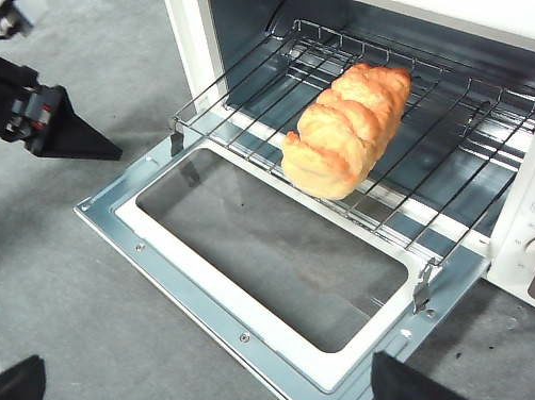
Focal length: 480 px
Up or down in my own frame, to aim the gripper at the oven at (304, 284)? It's down.
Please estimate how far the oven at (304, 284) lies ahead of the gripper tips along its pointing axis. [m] Roughly 0.254 m.
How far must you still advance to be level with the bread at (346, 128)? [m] 0.223 m from the fingertips.
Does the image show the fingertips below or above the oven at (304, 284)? The fingertips appear below the oven at (304, 284) in the image.
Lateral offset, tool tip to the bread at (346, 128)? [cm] It comes to 9.2 cm to the right.
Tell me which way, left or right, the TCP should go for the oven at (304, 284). Easy: right.
